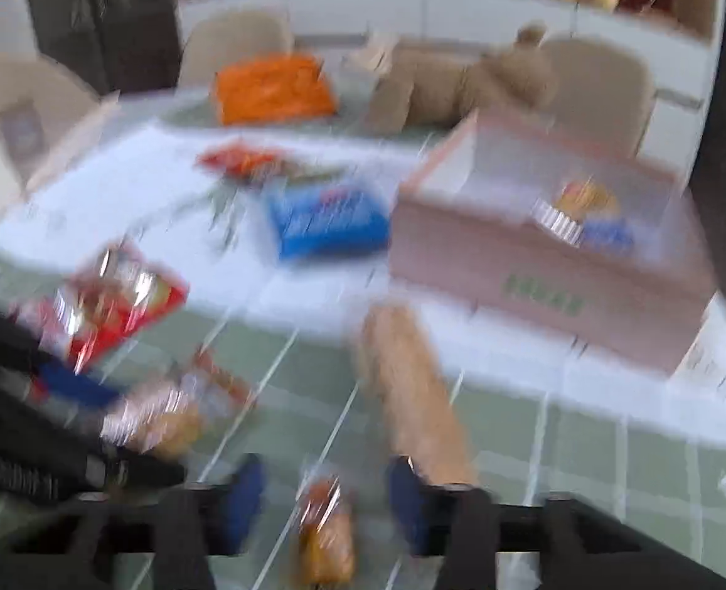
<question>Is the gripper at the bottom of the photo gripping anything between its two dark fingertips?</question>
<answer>It doesn't appear to be gripping anything, though a small wrapped item lies between its open fingertips.</answer>
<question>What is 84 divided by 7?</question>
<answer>84 divided by 7 is 12.</answer>
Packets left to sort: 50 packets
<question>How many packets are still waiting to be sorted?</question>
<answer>There are 50 packets left to sort.</answer>
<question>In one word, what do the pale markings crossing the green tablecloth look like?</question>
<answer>Lines</answer>
<question>Given 30 cm, is the small orange snack at (327, 530) nearer the camera than that? True or false?</question>
<answer>True.</answer>
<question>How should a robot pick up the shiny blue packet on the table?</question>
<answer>Gently, without crushing it</answer>
